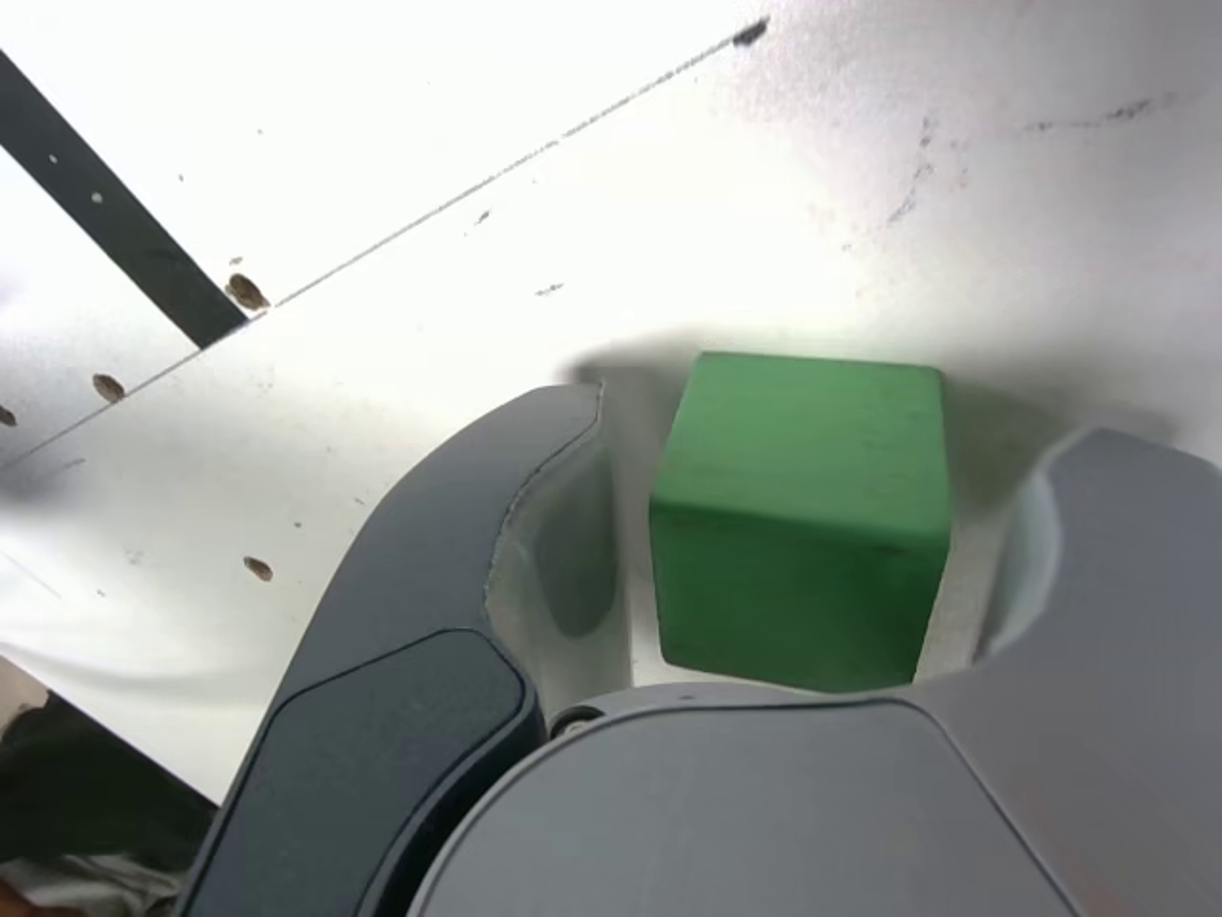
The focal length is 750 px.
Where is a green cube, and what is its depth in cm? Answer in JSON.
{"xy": [804, 505], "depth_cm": 10.2}
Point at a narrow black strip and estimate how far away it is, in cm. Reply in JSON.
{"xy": [113, 218], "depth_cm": 15.1}
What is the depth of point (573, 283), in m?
0.131
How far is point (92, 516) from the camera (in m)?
0.235
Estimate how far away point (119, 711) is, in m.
0.355
